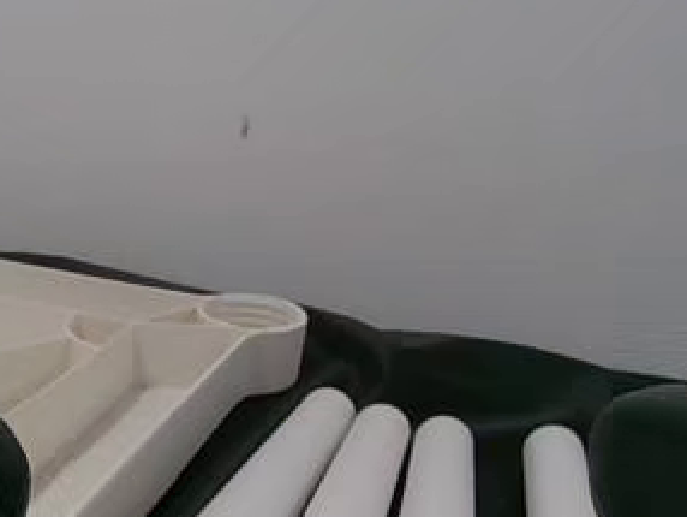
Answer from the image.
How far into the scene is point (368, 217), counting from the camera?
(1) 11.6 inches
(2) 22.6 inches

2

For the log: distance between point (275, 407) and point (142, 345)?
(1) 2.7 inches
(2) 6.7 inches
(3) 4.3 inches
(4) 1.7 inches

1

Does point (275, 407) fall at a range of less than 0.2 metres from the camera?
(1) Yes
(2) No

2

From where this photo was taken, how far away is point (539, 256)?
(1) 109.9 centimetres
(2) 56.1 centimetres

2

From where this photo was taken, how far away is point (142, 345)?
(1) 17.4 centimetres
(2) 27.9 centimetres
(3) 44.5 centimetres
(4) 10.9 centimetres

3

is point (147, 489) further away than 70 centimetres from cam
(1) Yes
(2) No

2

